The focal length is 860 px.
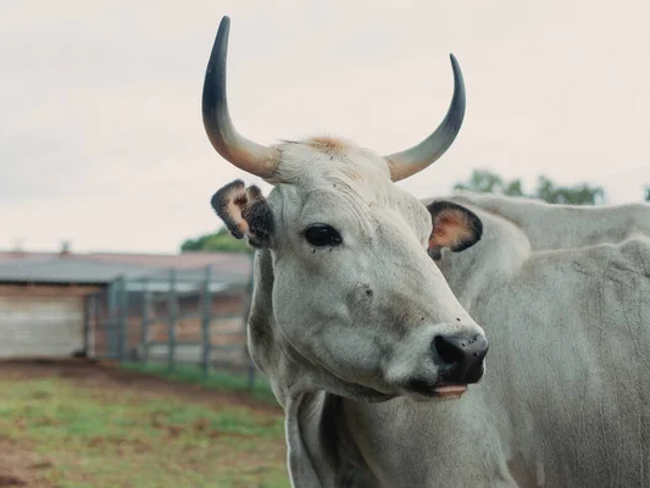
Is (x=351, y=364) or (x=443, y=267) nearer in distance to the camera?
(x=351, y=364)

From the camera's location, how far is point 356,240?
11.3ft

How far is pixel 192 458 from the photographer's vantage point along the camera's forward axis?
9.99m

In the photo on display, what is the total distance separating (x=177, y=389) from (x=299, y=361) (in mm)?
14761

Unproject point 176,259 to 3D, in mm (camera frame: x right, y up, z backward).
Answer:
(-9235, -946, -53234)

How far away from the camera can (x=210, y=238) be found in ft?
231

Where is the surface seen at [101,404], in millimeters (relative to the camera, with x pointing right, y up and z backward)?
(-4033, -2898, -15505)

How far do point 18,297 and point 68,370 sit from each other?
975 centimetres

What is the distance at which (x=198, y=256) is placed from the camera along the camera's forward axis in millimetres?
53009

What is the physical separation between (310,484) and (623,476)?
1.40 metres

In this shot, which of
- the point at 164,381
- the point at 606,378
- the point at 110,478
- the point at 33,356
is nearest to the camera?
the point at 606,378

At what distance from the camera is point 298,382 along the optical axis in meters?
3.89

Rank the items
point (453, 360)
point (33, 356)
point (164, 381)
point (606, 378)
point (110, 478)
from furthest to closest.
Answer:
point (33, 356) → point (164, 381) → point (110, 478) → point (606, 378) → point (453, 360)

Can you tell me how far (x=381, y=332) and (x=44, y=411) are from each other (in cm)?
1218

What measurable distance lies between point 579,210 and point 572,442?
1261 millimetres

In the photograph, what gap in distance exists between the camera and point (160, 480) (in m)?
8.75

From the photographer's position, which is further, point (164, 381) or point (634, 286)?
point (164, 381)

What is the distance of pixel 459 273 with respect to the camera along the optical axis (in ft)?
13.8

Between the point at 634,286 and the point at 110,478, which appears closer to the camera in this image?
the point at 634,286

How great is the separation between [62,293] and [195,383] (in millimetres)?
17022

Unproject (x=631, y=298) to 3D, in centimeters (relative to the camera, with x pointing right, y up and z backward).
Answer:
(139, -25, -389)

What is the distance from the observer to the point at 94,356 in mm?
32388

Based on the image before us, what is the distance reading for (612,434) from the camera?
12.1ft
